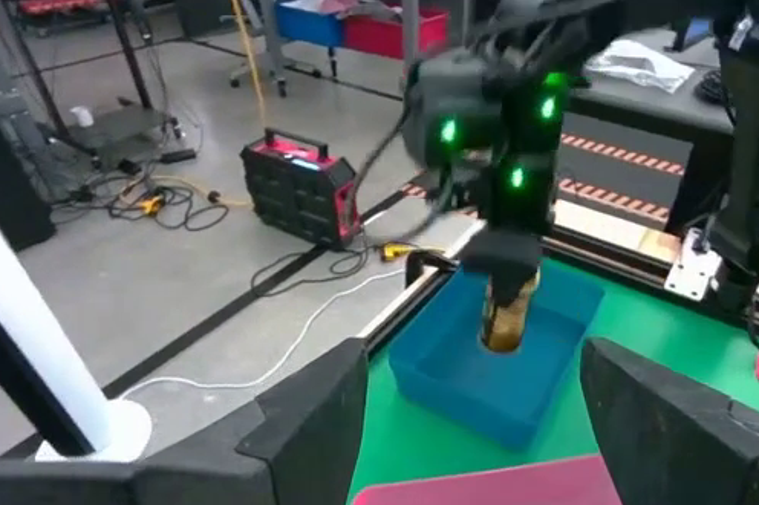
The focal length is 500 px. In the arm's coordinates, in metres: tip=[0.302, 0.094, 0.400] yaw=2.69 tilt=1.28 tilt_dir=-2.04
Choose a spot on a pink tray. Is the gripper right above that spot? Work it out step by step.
Pink tray: pixel (551, 501)
Going straight down, the gripper lands: below the picture
Error right in the picture ≈ 0.122 m
Error up in the picture ≈ 0.181 m
Picture right, in the arm's axes = (cos(yaw), sin(yaw)) = (cos(2.69), sin(2.69)) = (-0.900, 0.436)
Picture up, in the arm's axes = (-sin(yaw), cos(yaw)) = (-0.436, -0.900)
Move = error right × picture right + error up × picture up = 0.122 × (-0.900, 0.436) + 0.181 × (-0.436, -0.900) = (-0.189, -0.110) m
Target = tip + move = (0.302, 0.094) + (-0.189, -0.110) = (0.113, -0.016) m
Length of the move = √((-0.189)² + (-0.110)²) = 0.219 m
Lined up (within 0.02 m)? 0.219 ≥ 0.02, so no
